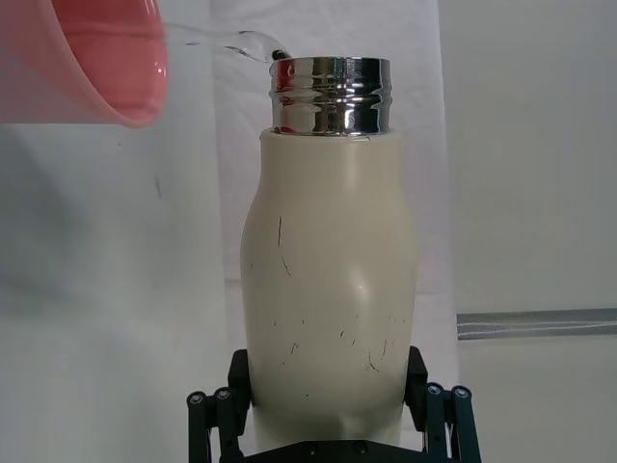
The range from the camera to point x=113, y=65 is 148 mm.
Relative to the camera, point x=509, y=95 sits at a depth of 724 mm.
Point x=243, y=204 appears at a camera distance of 540 mm.
